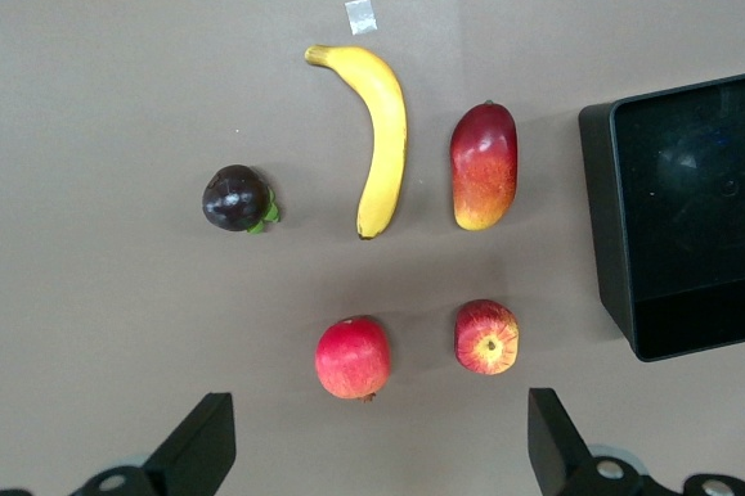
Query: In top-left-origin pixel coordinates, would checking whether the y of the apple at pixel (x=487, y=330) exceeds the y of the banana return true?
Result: yes
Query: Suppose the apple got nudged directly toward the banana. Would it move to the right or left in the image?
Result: left
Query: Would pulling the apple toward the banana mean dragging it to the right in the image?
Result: no
